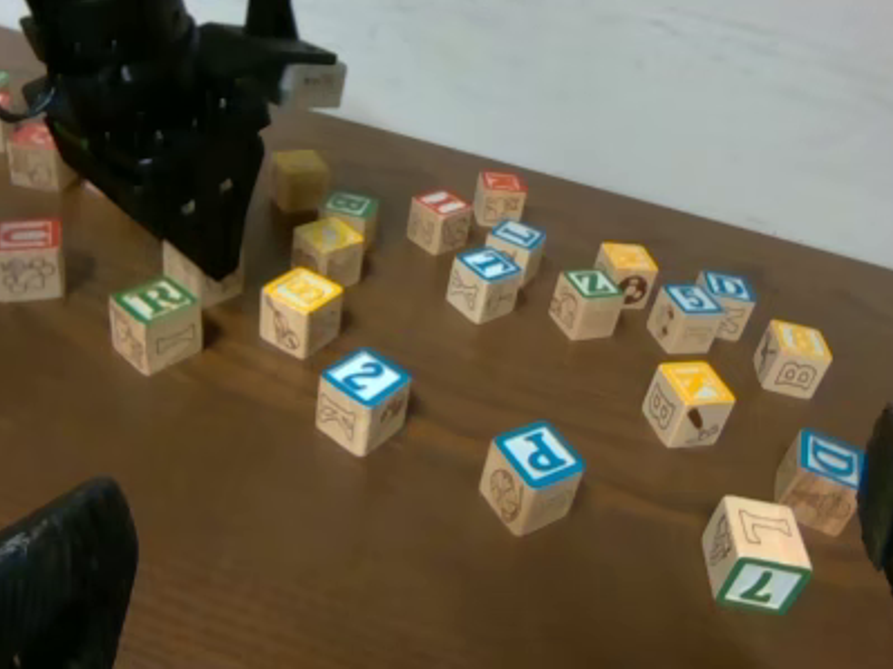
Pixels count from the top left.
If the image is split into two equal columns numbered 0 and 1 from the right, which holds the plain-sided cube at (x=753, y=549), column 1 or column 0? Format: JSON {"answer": "column 0"}
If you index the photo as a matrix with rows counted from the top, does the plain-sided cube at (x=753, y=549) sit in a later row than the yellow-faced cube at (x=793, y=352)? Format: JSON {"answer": "yes"}
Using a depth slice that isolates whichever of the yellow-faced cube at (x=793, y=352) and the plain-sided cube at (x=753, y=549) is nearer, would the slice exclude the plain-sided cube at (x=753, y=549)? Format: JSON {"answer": "no"}
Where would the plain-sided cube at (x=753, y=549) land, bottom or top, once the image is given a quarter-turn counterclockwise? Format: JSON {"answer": "top"}
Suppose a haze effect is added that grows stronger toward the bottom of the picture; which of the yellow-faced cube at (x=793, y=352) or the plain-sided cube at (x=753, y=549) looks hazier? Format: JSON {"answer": "the plain-sided cube"}
